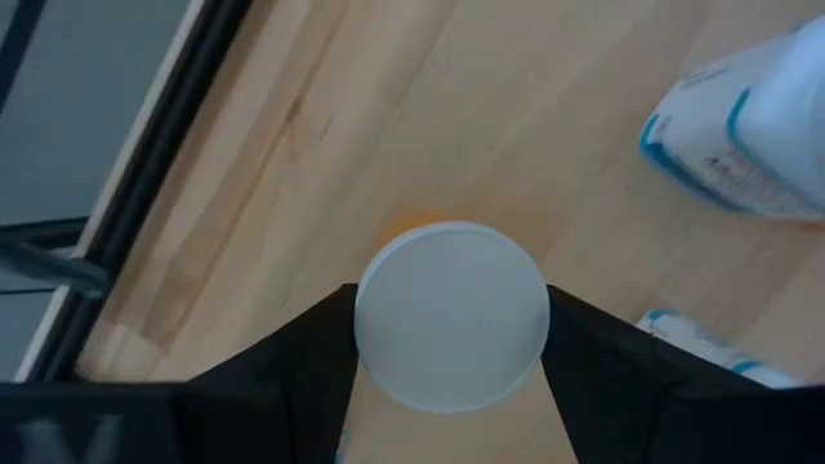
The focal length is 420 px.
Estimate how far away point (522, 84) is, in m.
0.16
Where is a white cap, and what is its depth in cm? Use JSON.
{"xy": [451, 300], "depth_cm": 9.2}
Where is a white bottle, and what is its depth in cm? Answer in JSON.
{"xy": [735, 129], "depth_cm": 10.5}
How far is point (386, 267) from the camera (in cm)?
9.2
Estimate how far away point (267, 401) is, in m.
0.05
